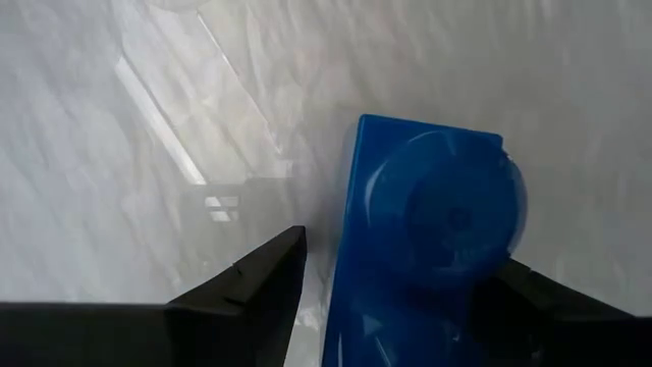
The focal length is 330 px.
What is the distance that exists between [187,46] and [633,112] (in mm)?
149

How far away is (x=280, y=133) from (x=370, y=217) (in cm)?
5.1

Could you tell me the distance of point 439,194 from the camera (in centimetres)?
6.6

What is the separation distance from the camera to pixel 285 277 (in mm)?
83

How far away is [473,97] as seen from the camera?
0.109 meters

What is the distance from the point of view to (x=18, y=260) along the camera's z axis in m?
0.111

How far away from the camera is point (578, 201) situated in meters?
0.113

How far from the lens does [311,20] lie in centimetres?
10.5

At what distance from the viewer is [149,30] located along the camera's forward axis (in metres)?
0.104

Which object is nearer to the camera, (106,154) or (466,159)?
(466,159)

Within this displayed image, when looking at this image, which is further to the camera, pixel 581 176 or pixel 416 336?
pixel 581 176

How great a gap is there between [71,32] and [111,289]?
8.5cm

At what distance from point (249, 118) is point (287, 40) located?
28 mm

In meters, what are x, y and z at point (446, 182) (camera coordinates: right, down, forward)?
(0.023, -0.001, 0.065)

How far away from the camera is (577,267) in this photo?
0.381 ft

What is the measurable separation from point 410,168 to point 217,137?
6.8 cm

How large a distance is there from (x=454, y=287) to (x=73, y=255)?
12.1 centimetres

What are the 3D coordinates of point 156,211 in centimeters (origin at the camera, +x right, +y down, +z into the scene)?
(-5.8, 0.8, 11.1)

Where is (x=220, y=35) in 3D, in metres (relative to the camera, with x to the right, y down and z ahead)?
(-0.035, -0.049, 0.105)

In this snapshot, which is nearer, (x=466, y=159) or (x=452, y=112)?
(x=466, y=159)

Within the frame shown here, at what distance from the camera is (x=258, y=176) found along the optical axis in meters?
0.110
